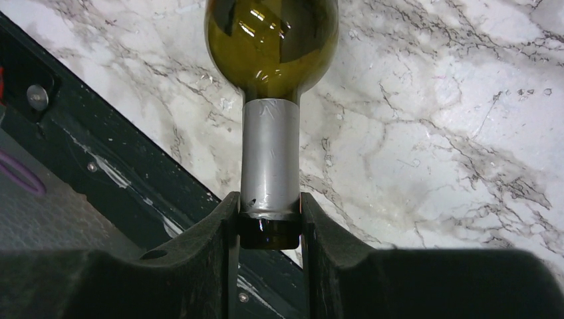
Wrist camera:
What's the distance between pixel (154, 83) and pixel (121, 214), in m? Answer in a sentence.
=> The distance separating pixel (154, 83) and pixel (121, 214) is roughly 0.169 meters.
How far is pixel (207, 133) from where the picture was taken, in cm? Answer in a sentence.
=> Measured from the camera, pixel (207, 133) is 30.7 centimeters away.
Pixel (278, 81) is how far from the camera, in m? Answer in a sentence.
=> From where the picture was taken, pixel (278, 81) is about 0.142 meters away.
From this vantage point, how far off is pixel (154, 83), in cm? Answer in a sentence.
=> Measured from the camera, pixel (154, 83) is 30.7 centimeters away.
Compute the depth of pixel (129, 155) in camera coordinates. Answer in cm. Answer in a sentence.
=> Measured from the camera, pixel (129, 155) is 33.5 centimeters away.
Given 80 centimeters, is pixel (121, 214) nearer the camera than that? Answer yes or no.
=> yes
